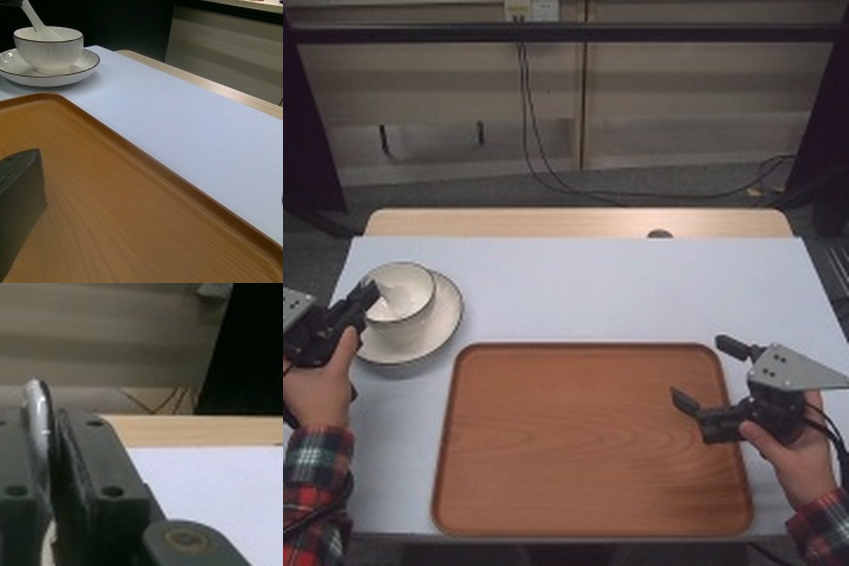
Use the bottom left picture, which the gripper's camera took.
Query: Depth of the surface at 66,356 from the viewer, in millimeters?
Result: 1639 millimeters.
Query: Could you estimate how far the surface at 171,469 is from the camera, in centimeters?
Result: 41.8 centimeters.
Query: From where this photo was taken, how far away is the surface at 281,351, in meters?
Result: 1.580 meters.
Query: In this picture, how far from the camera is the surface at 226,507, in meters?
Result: 0.390 meters.
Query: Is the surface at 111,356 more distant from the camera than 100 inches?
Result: No.
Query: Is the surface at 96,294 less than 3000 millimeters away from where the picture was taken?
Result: Yes.
